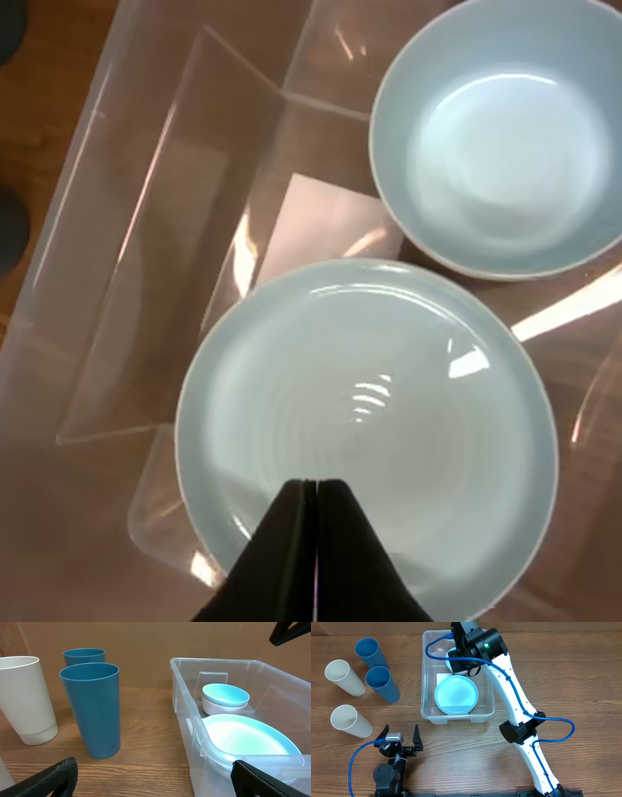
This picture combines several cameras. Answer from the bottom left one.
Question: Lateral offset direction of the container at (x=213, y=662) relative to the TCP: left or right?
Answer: right

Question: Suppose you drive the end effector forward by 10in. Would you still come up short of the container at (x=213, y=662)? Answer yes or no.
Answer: yes

